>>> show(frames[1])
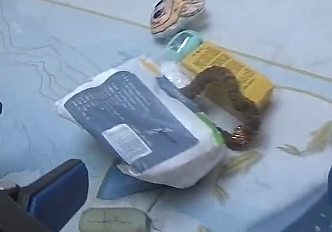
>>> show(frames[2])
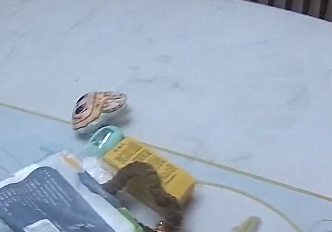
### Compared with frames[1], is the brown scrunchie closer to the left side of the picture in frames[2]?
yes

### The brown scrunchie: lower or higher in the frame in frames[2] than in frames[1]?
lower

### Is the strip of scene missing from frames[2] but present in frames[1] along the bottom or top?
bottom

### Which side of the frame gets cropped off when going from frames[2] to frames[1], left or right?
right

